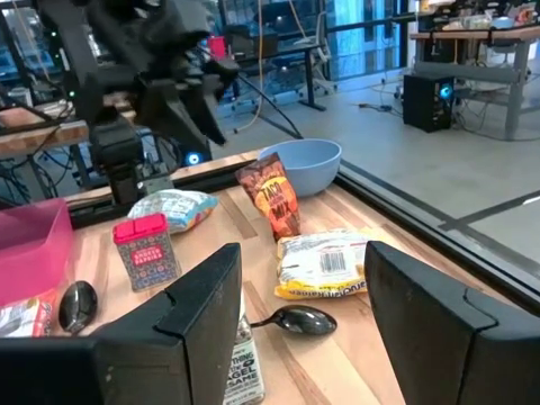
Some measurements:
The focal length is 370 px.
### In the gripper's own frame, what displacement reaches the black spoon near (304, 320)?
right: 1.7 cm, then down: 18.8 cm, then forward: 20.7 cm

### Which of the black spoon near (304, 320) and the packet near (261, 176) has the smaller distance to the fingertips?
black spoon

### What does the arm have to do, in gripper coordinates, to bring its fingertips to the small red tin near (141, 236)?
left: 17.6 cm, then down: 14.4 cm, then forward: 30.5 cm

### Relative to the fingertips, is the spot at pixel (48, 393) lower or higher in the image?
lower

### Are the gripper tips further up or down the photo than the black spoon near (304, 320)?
up

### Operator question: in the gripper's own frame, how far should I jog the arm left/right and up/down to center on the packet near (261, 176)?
left: 3.2 cm, then down: 9.5 cm

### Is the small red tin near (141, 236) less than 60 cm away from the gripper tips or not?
yes

